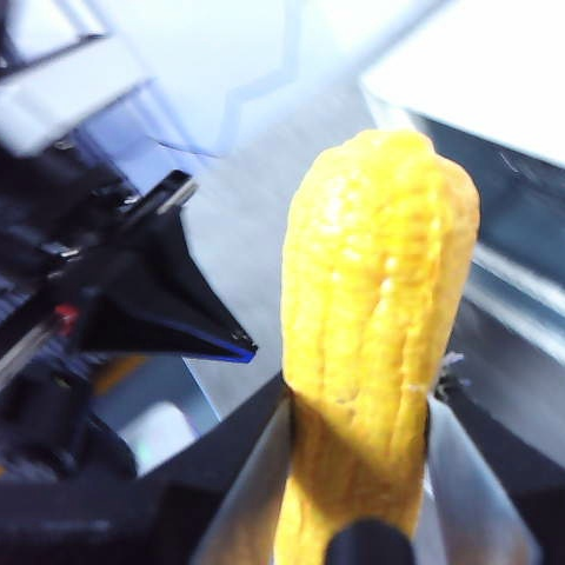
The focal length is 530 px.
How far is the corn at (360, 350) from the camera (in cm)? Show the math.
True span ≈ 3.3 cm
Endpoints: (283, 337), (440, 364)
Span in pixels = √((440 - 283)² + (364 - 337)²) = 159 px
Depth = focal length · true span / span in pixels = 530 · 3.3 / 159 = 11.0 cm
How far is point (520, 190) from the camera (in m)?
0.507
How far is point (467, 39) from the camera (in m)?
0.366
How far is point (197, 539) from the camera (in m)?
0.068
